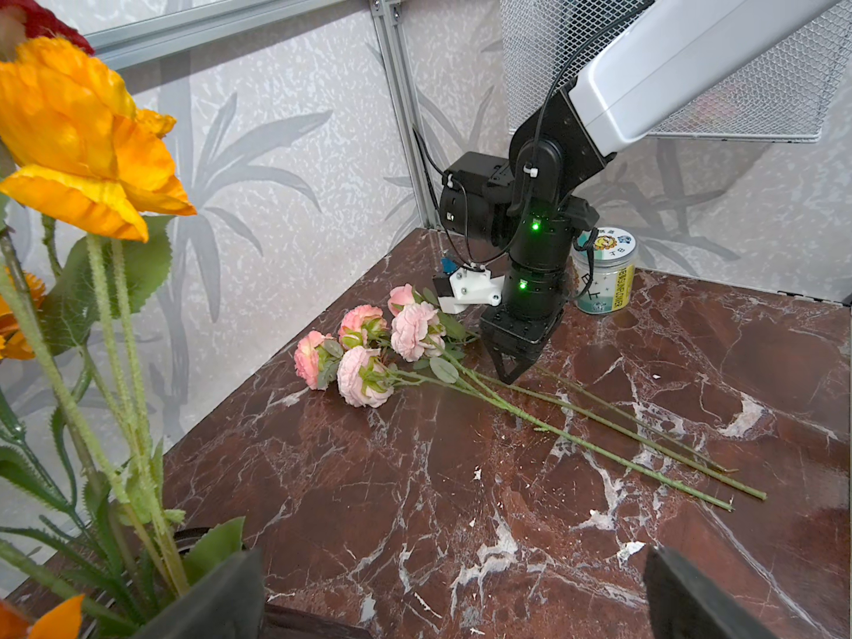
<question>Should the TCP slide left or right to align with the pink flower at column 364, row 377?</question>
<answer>left</answer>
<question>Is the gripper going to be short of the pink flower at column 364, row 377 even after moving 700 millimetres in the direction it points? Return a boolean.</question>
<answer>false</answer>
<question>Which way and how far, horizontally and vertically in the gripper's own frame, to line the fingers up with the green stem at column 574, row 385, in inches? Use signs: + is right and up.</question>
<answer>[5.8, -6.5]</answer>
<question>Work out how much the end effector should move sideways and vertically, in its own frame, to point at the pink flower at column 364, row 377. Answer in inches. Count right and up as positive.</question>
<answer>[-4.5, -6.6]</answer>
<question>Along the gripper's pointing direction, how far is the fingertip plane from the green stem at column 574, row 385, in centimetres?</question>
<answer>34.2</answer>
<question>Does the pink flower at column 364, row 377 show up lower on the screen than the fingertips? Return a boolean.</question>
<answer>false</answer>
